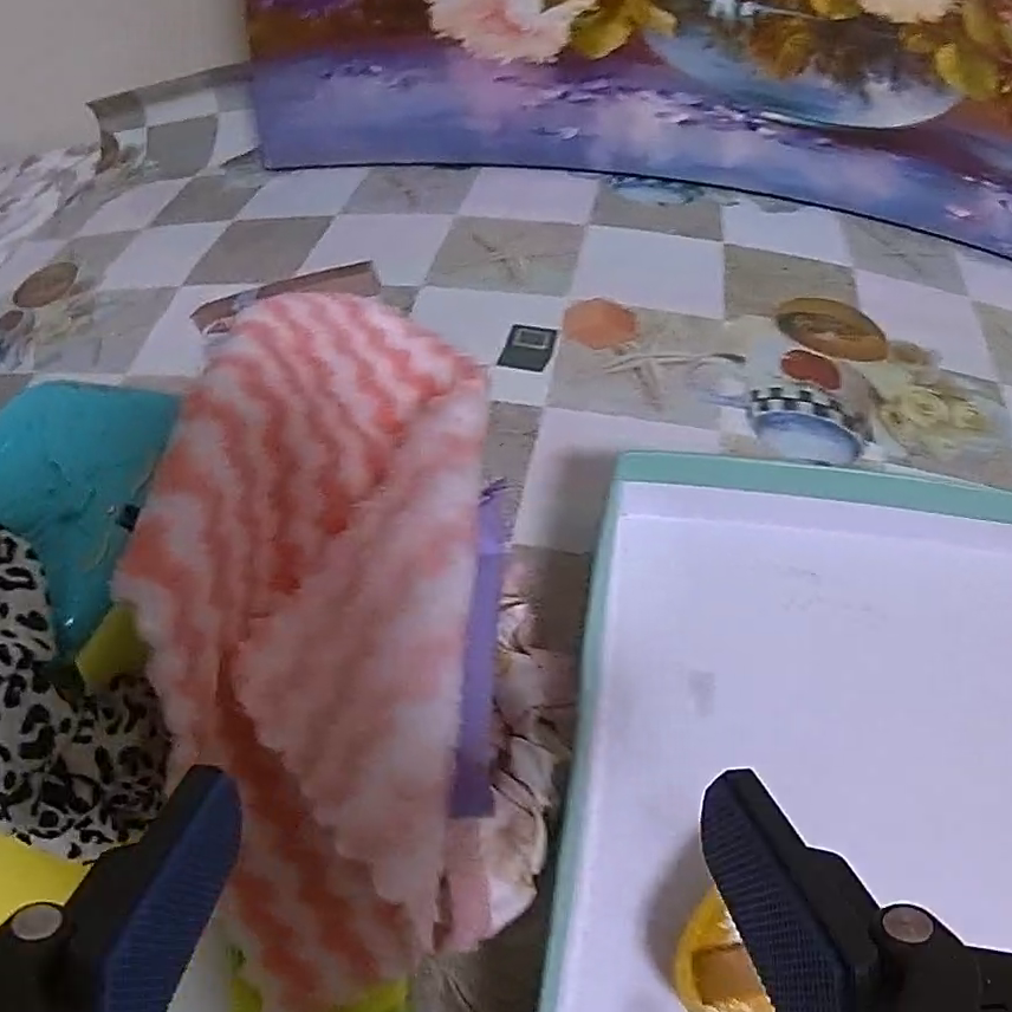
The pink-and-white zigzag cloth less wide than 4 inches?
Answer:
yep
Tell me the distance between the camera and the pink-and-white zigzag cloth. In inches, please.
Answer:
The depth is 7.2 inches.
